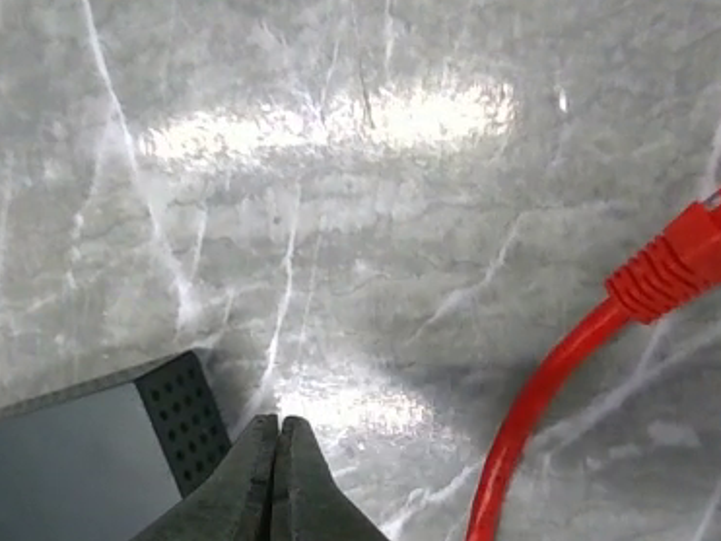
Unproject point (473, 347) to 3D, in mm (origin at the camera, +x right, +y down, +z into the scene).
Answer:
(23, 16, 161)

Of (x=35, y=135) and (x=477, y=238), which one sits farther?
(x=35, y=135)

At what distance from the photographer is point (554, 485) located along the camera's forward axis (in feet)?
0.527

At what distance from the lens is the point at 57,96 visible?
7.33 inches

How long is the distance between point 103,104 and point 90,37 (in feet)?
0.050

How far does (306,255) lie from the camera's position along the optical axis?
6.73 inches

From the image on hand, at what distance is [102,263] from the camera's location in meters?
0.191

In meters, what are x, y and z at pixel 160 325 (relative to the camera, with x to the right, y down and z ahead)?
(-0.050, 0.014, 0.189)

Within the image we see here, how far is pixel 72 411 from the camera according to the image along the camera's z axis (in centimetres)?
17.1

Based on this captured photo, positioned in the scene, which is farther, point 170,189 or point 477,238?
point 170,189

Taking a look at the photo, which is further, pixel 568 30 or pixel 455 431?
pixel 455 431

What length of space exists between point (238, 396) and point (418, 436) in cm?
4.6

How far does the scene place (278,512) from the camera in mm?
94

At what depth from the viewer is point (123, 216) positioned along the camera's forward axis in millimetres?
186

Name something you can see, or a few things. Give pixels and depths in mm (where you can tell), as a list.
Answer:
- red cable (585,345)
- switch (0,483): 186 mm

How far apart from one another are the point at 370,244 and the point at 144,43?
0.069m

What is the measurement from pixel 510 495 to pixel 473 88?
8.5 cm

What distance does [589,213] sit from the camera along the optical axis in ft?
0.487
